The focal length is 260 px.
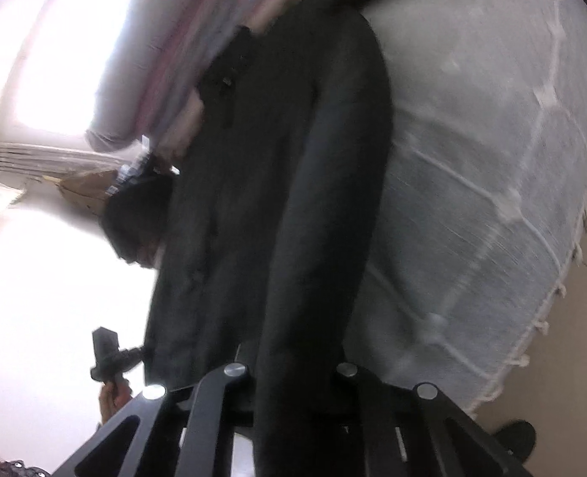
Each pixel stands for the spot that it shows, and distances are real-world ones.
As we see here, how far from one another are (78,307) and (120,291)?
0.358 metres

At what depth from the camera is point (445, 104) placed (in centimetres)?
11.8

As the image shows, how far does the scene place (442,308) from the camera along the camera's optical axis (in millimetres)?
107

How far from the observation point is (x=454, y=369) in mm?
101

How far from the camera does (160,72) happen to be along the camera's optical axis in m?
0.595

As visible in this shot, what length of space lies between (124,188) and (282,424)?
0.823 m

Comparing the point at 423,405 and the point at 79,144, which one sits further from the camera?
the point at 79,144

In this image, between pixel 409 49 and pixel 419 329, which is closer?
pixel 419 329

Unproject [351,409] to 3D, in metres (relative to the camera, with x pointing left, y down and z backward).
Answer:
(-0.019, 0.054, -0.068)

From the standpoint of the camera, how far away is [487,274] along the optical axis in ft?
0.317

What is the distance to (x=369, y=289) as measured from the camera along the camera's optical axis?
14.2 cm

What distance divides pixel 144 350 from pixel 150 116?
72.5 centimetres

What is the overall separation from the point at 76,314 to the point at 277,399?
1.827 meters

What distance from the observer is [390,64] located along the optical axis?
0.157 metres

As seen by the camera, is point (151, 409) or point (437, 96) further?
point (437, 96)

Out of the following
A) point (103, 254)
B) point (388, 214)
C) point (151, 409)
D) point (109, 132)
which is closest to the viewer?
point (151, 409)

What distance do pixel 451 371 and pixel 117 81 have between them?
3.032 ft

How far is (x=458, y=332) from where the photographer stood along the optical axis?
10.2 centimetres

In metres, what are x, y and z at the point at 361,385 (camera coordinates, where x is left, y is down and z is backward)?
(-0.023, 0.048, -0.073)

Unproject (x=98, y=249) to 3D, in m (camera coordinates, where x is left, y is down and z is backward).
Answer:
(1.565, 0.059, -1.646)

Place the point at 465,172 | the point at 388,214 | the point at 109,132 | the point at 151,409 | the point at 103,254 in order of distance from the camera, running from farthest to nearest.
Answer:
the point at 103,254 → the point at 109,132 → the point at 388,214 → the point at 465,172 → the point at 151,409

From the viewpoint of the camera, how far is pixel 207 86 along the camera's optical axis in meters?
0.574

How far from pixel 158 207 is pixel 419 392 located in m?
0.791
